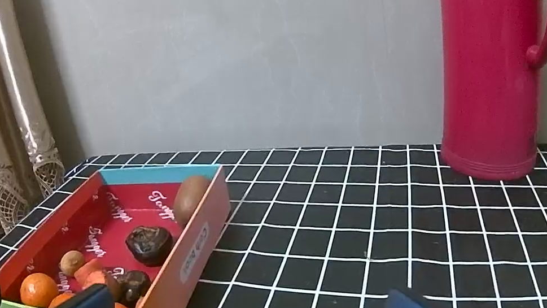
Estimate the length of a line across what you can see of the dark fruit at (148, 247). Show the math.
True size ≈ 3.9 cm
Endpoints: (148, 265), (149, 226)
Apparent size = √((149 − 148)² + (265 − 226)²) = 39 px
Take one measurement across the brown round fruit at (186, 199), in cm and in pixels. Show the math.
True size ≈ 5.5 cm
Endpoints: (175, 220), (200, 175)
Apparent size = √((200 − 175)² + (220 − 175)²) = 51 px
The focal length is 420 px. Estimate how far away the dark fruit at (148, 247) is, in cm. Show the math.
Distance = focal length × true size / apparent size = 420 × 3.9 / 39 = 42.0 cm
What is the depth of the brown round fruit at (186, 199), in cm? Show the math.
Distance = focal length × true size / apparent size = 420 × 5.5 / 51 = 45.3 cm
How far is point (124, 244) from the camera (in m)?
0.456
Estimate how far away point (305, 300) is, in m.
0.346
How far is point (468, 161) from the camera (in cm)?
46.5
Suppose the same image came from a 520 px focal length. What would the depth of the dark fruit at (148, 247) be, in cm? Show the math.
Distance = focal length × true size / apparent size = 520 × 3.9 / 39 = 52.0 cm
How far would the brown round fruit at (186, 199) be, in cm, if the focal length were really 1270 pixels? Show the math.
Distance = focal length × true size / apparent size = 1270 × 5.5 / 51 = 137.0 cm
